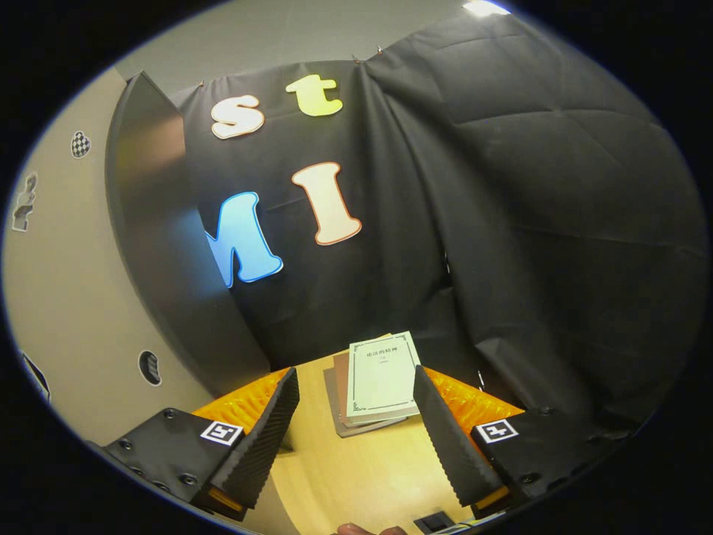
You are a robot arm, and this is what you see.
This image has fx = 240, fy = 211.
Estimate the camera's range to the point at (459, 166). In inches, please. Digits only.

23.8

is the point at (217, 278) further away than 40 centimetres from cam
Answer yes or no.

Yes

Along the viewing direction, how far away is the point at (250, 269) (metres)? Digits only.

0.688

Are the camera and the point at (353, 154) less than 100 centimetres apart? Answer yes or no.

Yes

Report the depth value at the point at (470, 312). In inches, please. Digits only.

26.1

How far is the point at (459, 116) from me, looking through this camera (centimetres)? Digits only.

53.1

